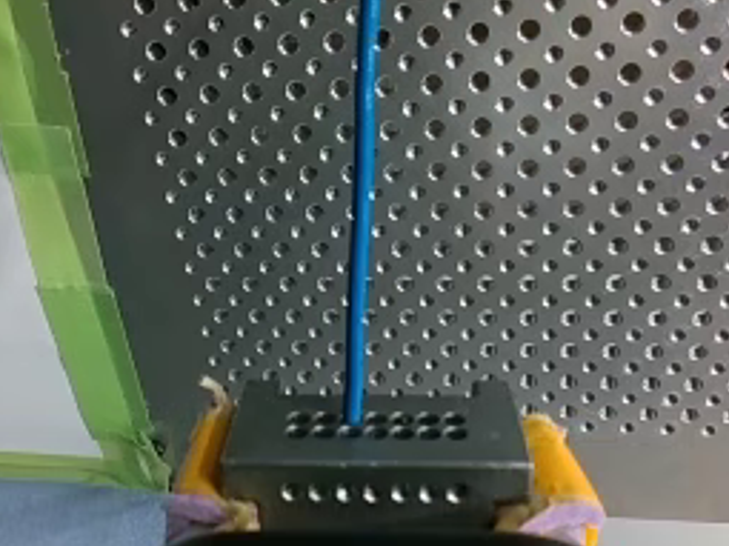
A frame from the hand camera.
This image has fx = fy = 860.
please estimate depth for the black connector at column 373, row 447 11.4cm or so.
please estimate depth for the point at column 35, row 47 39.1cm or so.
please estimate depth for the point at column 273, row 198 41.3cm or so.
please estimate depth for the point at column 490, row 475 11.2cm or so.
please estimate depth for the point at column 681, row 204 38.1cm or so.
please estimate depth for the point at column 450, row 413 12.2cm or so.
